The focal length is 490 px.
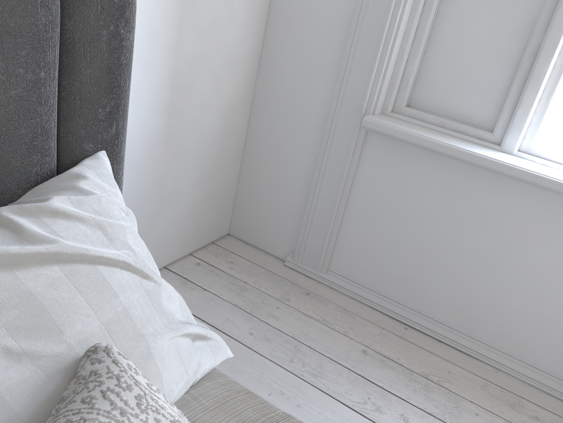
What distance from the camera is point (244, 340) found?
1.84m

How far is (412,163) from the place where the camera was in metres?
1.99

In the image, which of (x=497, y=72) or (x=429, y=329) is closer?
(x=497, y=72)

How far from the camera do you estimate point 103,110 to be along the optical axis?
35.0 inches

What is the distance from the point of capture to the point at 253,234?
2500mm

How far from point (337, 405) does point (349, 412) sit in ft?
0.15

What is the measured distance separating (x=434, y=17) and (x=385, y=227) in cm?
87

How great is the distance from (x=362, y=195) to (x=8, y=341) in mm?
1683

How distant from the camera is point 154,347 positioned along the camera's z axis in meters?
0.76

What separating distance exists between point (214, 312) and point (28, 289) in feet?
4.34

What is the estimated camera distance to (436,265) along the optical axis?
2.05m

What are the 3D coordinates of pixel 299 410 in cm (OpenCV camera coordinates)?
(6, 65, 158)

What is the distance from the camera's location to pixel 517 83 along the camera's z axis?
181 cm

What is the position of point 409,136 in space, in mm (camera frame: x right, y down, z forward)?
(492, -282, 1876)

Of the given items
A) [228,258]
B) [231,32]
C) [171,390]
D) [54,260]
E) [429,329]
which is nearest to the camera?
[54,260]

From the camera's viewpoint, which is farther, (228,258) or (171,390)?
(228,258)

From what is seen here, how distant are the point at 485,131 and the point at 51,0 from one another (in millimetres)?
1648

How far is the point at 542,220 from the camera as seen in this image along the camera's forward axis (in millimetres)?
1805

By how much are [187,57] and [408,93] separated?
909 mm

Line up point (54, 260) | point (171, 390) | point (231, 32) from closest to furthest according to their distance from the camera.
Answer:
point (54, 260), point (171, 390), point (231, 32)

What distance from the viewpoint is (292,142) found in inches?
88.4

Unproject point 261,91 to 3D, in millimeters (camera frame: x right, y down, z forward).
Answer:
(-93, -548, 2255)
